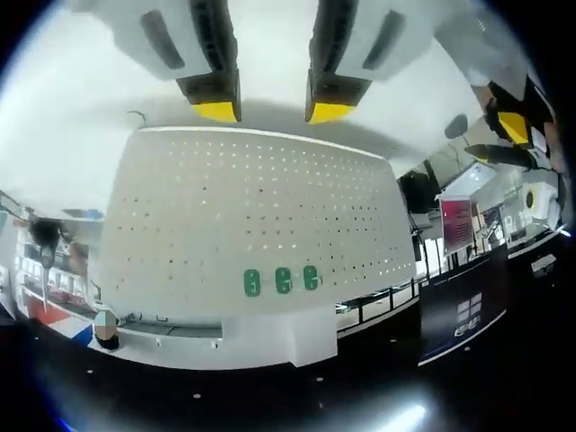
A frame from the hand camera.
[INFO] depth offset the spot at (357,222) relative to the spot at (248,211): 6.3 cm
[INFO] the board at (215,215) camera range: 30.7 cm
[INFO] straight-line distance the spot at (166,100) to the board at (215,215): 24.5 cm
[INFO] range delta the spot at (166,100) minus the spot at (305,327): -216.0 cm
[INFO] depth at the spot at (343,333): 316.8 cm
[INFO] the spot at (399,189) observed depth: 48.8 cm
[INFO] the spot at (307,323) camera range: 246.0 cm
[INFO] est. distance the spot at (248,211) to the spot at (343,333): 406.6 cm
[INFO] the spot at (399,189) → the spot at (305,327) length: 264.7 cm
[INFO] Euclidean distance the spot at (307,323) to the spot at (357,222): 266.6 cm
